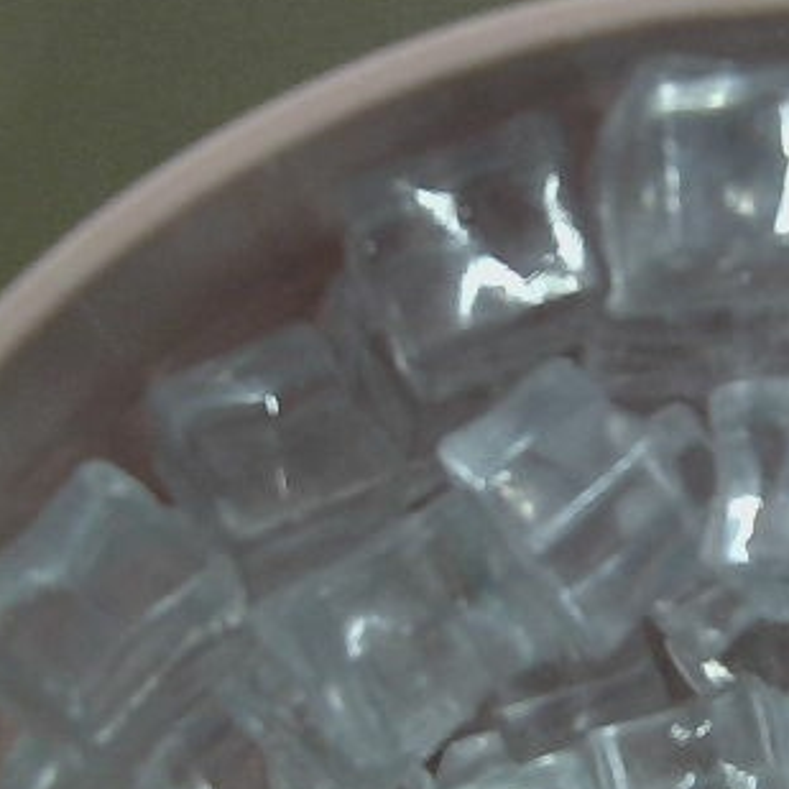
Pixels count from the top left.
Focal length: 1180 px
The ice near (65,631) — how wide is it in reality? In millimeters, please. Roughly 27 mm.
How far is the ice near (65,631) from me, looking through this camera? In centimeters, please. Roughly 12.2 cm from the viewpoint.
